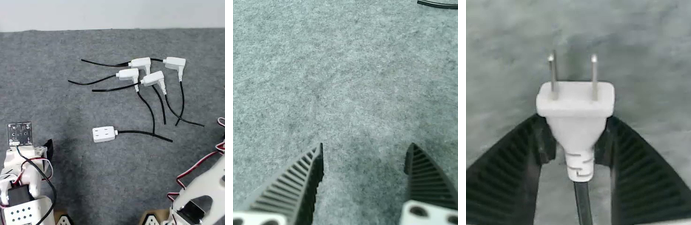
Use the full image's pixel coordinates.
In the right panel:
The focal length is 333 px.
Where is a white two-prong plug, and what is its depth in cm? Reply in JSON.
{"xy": [575, 100], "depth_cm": 10.5}
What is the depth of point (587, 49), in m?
0.105
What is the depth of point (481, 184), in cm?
8.9
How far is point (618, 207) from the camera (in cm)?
8.6
